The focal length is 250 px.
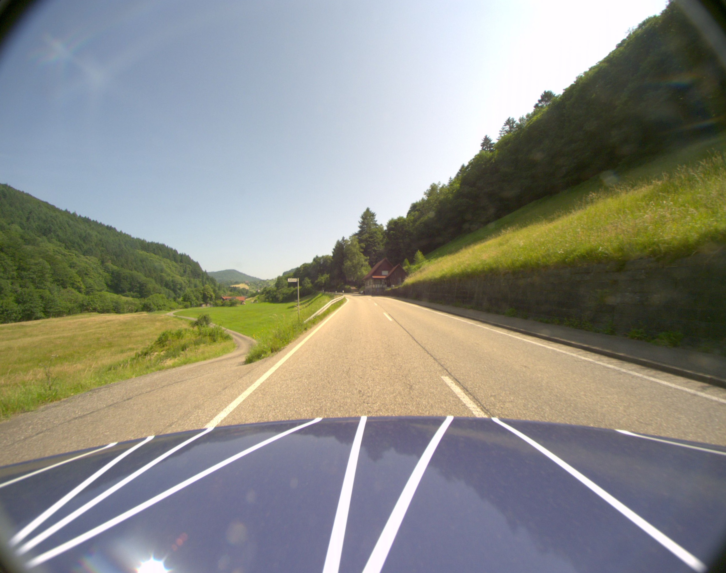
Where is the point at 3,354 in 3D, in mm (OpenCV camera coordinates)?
(-52006, 9306, 36742)

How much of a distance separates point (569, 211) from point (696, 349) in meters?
25.0

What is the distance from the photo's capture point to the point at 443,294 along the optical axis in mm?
21607

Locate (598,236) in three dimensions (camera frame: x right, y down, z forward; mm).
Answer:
(8291, -1881, 9024)

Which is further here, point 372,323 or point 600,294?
point 372,323

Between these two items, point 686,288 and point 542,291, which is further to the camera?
point 542,291

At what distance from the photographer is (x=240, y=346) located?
2852 centimetres

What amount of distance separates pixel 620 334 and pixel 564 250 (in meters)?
3.70

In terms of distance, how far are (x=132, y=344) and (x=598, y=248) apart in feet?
218

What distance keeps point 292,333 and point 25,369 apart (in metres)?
46.9

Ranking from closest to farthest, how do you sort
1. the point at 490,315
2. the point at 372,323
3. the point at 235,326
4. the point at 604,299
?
the point at 604,299, the point at 372,323, the point at 490,315, the point at 235,326

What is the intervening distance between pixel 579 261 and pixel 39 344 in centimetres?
7045

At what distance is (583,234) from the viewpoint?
9.80 m

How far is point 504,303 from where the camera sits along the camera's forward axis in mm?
12212

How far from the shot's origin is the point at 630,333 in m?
6.37

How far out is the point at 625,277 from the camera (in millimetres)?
6710

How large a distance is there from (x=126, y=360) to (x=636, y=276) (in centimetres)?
4733

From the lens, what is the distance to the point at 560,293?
8824 millimetres

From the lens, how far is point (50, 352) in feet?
127

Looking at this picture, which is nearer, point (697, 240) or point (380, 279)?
point (697, 240)

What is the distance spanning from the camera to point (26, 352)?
38175 mm

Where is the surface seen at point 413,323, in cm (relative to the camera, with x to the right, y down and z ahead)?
(225, 157, 1177)

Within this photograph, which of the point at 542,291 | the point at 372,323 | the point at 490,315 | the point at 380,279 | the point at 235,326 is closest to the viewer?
the point at 542,291
